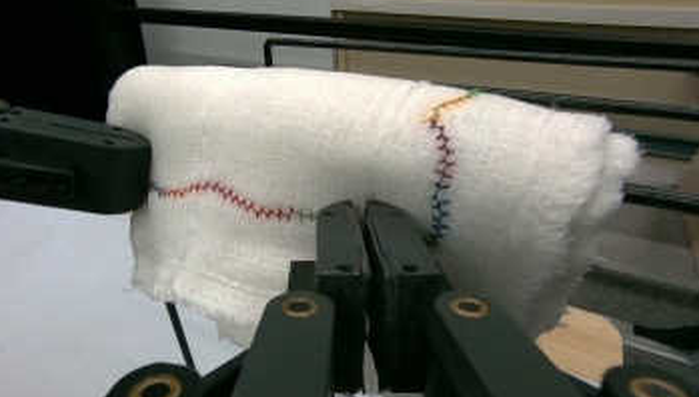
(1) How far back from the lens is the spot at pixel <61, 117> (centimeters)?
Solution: 13.7 centimeters
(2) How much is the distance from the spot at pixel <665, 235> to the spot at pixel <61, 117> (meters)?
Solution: 1.775 meters
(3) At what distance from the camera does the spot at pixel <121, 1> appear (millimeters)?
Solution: 1415 millimeters
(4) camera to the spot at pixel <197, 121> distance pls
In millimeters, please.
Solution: 136 millimeters
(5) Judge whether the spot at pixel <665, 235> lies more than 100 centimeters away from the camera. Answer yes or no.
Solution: Yes
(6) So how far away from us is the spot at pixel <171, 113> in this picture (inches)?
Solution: 5.4 inches
